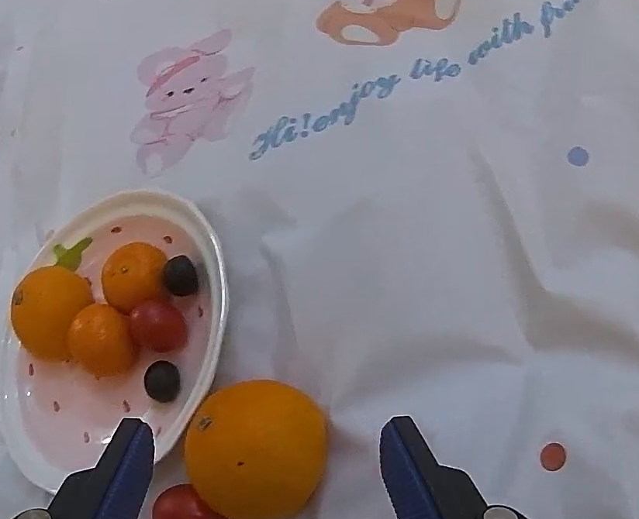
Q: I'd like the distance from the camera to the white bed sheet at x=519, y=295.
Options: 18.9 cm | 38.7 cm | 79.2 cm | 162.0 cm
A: 18.9 cm
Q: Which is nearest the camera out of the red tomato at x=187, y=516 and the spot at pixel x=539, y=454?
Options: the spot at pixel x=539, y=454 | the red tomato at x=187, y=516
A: the spot at pixel x=539, y=454
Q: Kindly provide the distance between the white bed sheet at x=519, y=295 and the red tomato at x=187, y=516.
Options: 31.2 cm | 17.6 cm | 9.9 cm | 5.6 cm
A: 17.6 cm
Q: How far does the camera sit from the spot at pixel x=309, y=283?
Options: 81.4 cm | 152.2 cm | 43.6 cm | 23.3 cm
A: 23.3 cm
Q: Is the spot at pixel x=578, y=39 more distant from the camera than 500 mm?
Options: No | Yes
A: No
